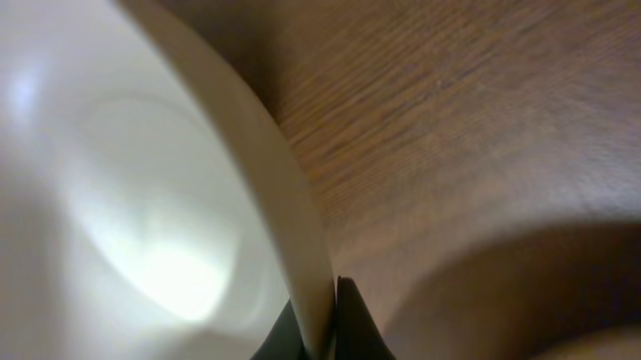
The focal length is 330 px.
- Could you estimate how far pixel (x=254, y=68) is from the camera? Report lengths in mm.
- About 149mm
- I'd like the distance from the camera to pixel (x=392, y=207). Report lengths in mm.
- About 151mm
- What's the depth to pixel (x=501, y=326)? Report lengths in mm.
- About 154mm
- Let me know the depth of pixel (x=475, y=219). Report lengths in mm.
- About 143mm
